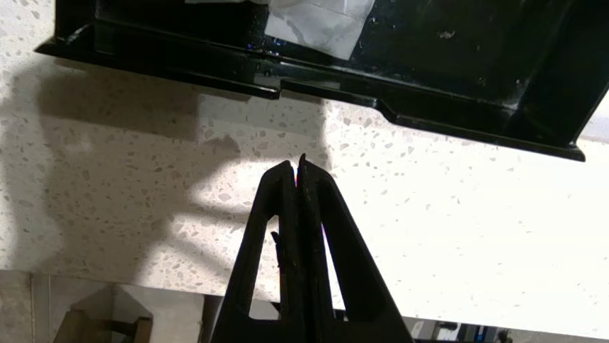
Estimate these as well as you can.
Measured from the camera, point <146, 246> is 9.4 inches away.
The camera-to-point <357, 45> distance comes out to 8.0 inches.
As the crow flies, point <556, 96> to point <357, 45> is 3.4 inches.
